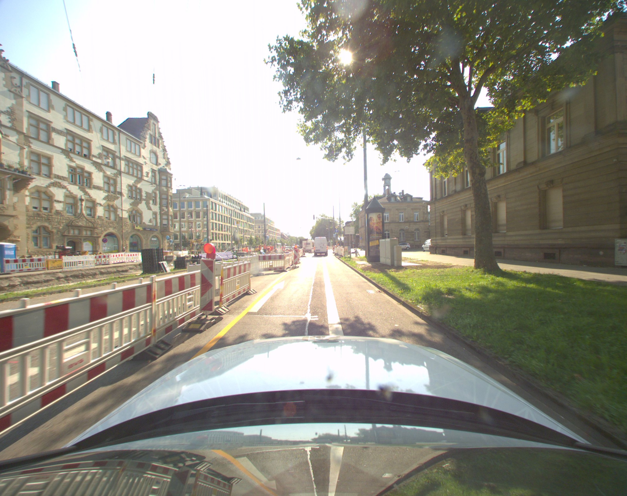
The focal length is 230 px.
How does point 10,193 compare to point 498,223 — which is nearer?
point 498,223

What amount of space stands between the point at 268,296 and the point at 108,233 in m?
36.7

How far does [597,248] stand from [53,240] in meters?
42.9

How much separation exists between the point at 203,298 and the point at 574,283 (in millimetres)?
9213

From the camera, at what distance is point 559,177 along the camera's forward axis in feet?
38.5

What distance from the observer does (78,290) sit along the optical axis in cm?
812

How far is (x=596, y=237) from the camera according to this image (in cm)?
1024

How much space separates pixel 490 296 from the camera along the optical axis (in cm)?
549

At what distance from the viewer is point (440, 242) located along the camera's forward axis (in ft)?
76.8

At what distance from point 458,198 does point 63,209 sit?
40.6 m

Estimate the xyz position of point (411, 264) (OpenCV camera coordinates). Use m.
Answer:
(5.24, 0.99, 13.13)

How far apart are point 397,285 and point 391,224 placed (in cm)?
4724

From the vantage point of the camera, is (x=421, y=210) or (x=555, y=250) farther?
(x=421, y=210)

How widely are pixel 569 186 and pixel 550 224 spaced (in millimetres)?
2199

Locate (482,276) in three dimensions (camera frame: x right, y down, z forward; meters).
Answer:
(5.61, 1.01, 8.01)

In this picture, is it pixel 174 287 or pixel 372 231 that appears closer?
pixel 174 287

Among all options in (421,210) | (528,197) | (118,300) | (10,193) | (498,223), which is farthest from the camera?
(421,210)

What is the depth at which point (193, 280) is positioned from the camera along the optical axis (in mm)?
4576

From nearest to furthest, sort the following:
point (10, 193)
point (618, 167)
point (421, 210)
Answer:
point (618, 167)
point (10, 193)
point (421, 210)

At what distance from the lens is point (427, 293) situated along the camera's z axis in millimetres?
6178

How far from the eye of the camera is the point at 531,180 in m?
13.3

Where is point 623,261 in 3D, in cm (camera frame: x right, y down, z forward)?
(1170, 56, 899)

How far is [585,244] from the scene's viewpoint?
10.5m
